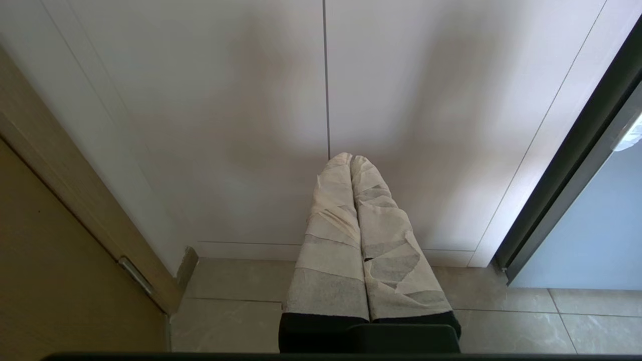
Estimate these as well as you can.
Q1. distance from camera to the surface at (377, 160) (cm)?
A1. 78.2 centimeters.

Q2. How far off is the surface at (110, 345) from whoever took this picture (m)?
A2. 0.710 meters.

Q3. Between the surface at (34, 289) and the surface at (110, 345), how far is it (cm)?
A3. 25.7 centimeters.

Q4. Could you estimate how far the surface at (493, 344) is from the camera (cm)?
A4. 94.1 centimeters.

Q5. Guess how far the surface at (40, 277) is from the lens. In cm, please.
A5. 54.2 centimeters.

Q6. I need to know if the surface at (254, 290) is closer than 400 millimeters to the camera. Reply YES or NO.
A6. NO.

